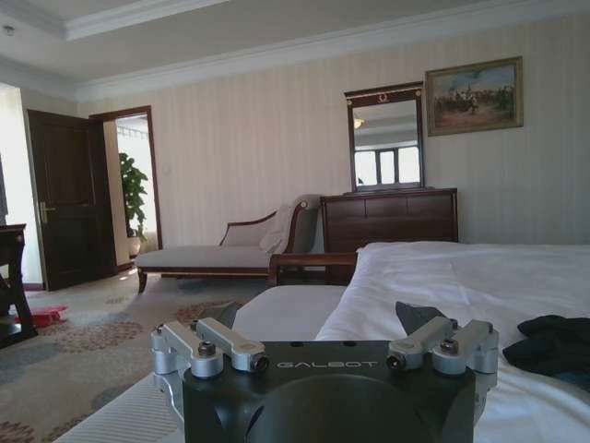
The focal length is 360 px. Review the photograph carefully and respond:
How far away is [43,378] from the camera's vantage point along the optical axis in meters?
1.908

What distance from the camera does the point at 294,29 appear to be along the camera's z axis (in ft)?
11.382

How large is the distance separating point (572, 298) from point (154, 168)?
434.0cm

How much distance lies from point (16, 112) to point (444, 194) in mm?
4434

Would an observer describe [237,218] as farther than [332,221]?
Yes

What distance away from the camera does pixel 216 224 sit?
13.745 ft

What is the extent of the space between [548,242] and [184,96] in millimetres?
4012

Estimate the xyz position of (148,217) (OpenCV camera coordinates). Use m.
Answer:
(-2.063, -0.136, 5.076)

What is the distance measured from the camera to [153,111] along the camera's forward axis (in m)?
4.284

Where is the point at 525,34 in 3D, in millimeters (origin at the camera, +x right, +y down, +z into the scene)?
(1999, -1681, 3146)

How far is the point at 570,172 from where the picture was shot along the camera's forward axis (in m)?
3.142

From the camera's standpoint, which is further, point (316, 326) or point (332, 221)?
point (332, 221)

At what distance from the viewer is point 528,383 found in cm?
44.1

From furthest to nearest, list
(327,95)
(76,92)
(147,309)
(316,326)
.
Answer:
(76,92) → (327,95) → (147,309) → (316,326)

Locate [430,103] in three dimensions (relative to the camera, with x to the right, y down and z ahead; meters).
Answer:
(1.261, -1.161, 3.406)

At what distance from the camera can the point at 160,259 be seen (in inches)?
141.71

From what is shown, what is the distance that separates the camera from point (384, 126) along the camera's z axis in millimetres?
3518

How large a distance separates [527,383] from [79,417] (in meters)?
1.747

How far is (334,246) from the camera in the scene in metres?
3.314

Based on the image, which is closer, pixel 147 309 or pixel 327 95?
pixel 147 309

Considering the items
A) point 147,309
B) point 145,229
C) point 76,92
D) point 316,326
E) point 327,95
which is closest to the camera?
point 316,326

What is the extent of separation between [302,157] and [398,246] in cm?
242.6

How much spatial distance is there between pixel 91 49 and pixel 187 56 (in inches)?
36.27
